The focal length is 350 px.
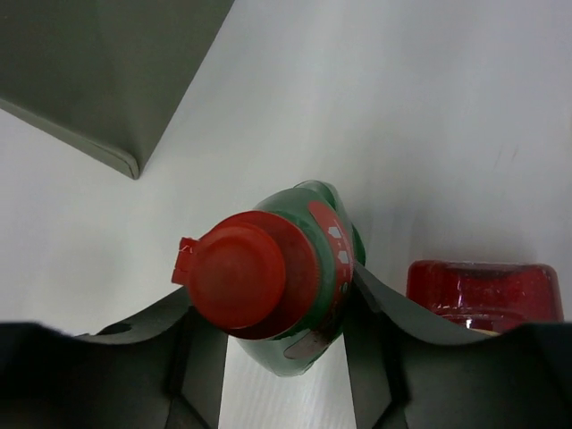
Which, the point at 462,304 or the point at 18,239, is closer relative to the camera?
the point at 462,304

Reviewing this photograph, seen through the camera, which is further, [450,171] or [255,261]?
[450,171]

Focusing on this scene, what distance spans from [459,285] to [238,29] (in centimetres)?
28.0

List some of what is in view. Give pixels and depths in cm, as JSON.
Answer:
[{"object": "red cap", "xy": [308, 260], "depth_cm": 8.7}]

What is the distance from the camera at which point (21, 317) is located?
1.023 feet

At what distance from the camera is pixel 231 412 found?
0.860 feet

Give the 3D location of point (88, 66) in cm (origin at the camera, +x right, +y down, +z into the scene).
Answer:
(-12.8, -9.7, 22.1)

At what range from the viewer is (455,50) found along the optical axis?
0.28 metres

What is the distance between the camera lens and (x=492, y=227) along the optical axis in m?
0.25

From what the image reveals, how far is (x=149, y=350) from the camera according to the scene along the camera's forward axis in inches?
2.41

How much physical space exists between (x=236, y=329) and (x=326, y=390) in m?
0.20

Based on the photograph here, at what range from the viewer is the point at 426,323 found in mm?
78

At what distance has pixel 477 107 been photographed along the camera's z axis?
10.38 inches

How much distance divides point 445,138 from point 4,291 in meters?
0.41

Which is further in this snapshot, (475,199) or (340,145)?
(340,145)

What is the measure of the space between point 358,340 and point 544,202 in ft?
0.72

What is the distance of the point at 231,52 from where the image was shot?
0.31 meters

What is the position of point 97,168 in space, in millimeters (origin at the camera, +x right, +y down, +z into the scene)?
(-178, -46, 323)
